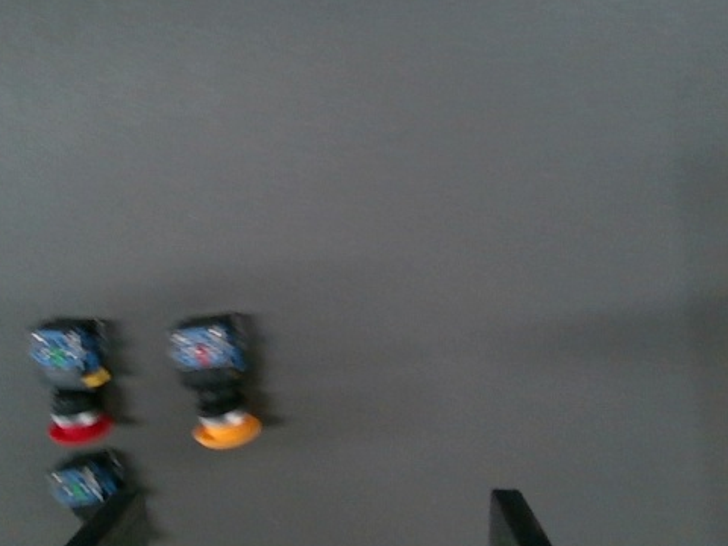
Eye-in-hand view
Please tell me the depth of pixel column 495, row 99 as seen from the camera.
0.318 m
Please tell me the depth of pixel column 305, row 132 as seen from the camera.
0.333 m
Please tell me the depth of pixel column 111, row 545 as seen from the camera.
0.125 m
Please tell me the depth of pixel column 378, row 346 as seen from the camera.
0.364 m
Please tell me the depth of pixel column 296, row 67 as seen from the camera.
0.324 m
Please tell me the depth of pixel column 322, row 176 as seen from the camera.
0.339 m
